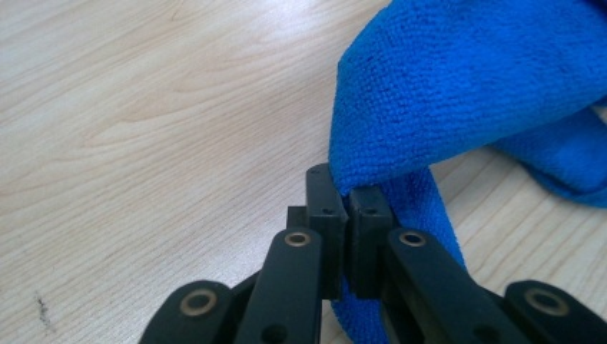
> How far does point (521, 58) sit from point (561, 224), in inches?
roughly 2.9 in
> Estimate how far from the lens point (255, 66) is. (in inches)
roughly 6.7 in
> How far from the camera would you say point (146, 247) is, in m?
roughly 0.130 m
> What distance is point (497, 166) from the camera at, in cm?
roughly 14.1 cm
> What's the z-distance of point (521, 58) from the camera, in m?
roughly 0.107 m
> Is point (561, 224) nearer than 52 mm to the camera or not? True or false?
false
